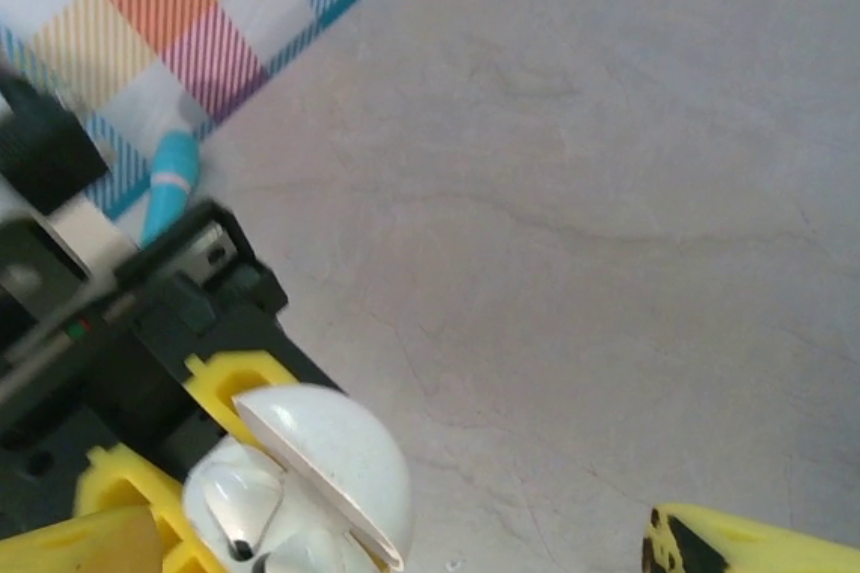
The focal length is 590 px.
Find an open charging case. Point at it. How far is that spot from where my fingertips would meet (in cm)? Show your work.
Where the fingertips would meet: at (400, 536), depth ≈ 9.3 cm
Open charging case: at (332, 468), depth ≈ 10.7 cm
Forward = object depth - fingertip depth = 10.7 - 9.3 = 1.4 cm
Right of the fingertips ≈ -1.2 cm
Down from the fingertips ≈ -0.7 cm
Total distance = √(forward² + right² + down²) = √(1.4² + (-1.2)² + (-0.7)²) = 2.0 cm
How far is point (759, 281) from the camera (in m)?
0.334
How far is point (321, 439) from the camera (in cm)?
11.0
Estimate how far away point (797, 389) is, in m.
0.299
